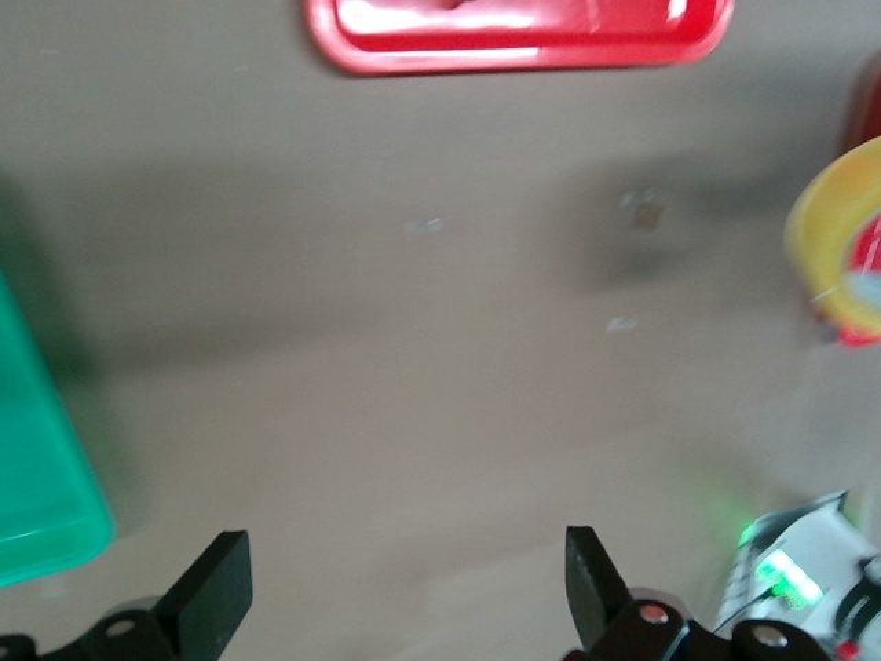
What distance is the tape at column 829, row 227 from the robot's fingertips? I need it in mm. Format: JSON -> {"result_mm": 352}
